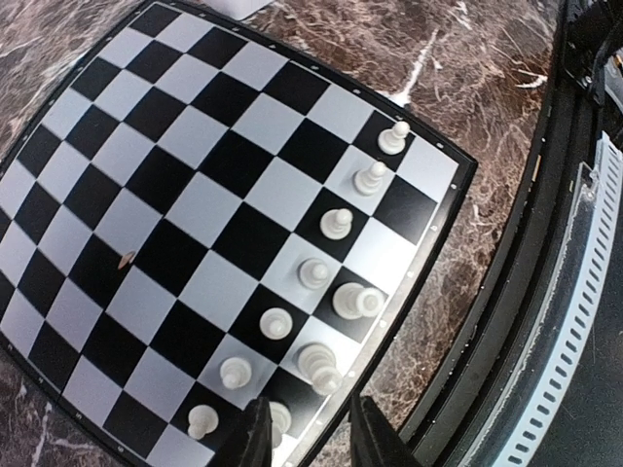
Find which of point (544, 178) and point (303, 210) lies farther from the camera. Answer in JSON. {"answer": "point (544, 178)"}
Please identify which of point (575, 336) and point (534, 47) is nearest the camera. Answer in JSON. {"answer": "point (575, 336)"}
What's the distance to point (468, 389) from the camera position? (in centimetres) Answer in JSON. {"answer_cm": 18.5}
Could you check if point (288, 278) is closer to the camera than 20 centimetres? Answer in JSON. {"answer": true}
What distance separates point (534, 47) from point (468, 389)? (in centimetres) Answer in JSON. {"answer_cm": 33.4}
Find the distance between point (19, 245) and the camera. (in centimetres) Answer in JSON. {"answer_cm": 15.9}
